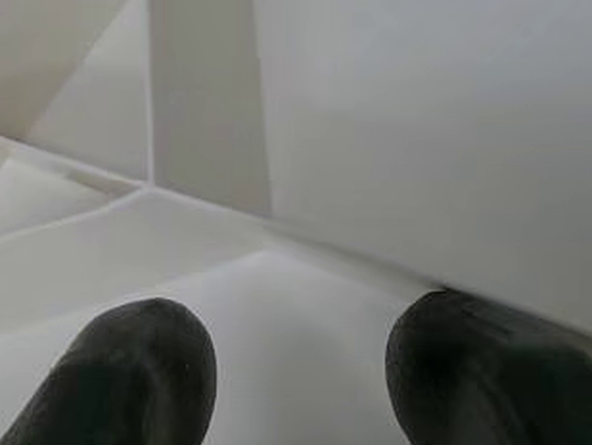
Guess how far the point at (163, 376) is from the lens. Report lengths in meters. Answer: 0.078 m
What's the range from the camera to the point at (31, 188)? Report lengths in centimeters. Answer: 18.7 cm
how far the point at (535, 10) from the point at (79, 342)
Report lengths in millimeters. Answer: 95 mm
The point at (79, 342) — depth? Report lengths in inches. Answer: 3.3 in
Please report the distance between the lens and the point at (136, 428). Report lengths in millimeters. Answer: 66 mm
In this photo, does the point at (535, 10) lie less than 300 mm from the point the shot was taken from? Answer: Yes
